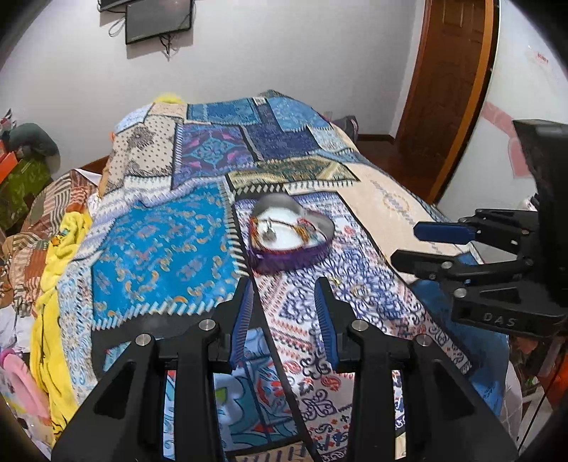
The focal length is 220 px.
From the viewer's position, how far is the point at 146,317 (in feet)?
0.558

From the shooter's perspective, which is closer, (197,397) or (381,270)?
(197,397)

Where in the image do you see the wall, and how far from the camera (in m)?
[266, 53], 1.078 m

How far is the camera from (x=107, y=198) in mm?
395

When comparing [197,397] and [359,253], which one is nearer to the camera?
[197,397]

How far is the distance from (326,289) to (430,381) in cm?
7.0

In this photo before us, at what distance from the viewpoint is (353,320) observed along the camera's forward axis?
0.083m

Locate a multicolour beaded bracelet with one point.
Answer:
[305,227]

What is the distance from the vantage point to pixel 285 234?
0.245 metres

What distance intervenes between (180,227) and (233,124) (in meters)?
0.486

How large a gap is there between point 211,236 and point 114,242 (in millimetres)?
146

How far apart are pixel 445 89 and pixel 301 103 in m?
1.511

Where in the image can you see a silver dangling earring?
(268, 229)

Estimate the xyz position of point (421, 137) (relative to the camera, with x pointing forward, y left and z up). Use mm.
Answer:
(1613, -1269, 846)

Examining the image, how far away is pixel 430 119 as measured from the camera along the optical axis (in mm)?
1440

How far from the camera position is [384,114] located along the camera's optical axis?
1.807 metres

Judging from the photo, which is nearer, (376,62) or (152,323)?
(152,323)

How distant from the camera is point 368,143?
194.2 cm

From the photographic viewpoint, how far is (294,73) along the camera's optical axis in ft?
4.096

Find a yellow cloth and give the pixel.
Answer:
[57, 269]

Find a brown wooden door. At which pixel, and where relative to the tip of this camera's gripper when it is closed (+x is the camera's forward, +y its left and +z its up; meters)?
[447, 89], offset (1.011, -1.352, 1.194)

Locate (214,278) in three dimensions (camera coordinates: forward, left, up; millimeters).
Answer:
(225, 76, -53)
